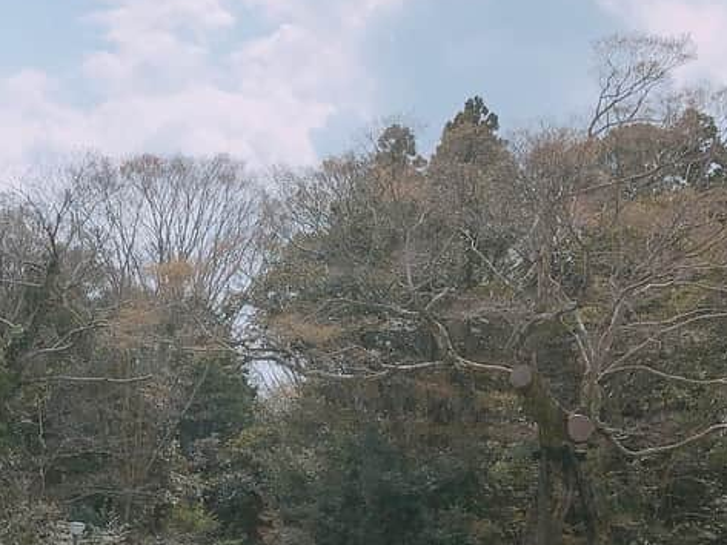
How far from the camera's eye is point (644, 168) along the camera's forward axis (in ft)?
78.7

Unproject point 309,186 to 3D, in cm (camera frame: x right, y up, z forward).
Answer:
(-138, 217, 2906)

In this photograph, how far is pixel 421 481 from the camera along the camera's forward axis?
2708 centimetres

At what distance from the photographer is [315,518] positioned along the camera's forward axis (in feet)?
92.3

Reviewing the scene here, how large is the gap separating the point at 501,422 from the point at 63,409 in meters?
15.3

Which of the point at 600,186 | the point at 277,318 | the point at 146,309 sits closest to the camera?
the point at 600,186

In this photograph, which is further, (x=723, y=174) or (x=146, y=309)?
(x=146, y=309)

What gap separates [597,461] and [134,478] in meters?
15.5

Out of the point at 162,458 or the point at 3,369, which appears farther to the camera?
the point at 162,458

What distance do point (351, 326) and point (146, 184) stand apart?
13.3 meters

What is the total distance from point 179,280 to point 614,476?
1394cm

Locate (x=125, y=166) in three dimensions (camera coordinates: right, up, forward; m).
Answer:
(-7.87, 3.50, 37.54)

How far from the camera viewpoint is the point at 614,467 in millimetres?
28139

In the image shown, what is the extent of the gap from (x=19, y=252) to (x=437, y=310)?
16178 millimetres

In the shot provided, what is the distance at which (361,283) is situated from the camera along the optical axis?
26672 mm

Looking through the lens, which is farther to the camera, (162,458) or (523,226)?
(162,458)

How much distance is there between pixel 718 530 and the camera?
2744 centimetres

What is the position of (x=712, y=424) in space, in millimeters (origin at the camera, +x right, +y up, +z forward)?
(7635, -3336, 26433)

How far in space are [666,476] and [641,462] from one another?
2.36ft

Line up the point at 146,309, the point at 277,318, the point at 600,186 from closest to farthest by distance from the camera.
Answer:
the point at 600,186
the point at 277,318
the point at 146,309

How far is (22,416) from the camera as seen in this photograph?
32147 millimetres

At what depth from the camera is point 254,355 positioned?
30847mm

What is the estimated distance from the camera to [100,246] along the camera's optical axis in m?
37.0
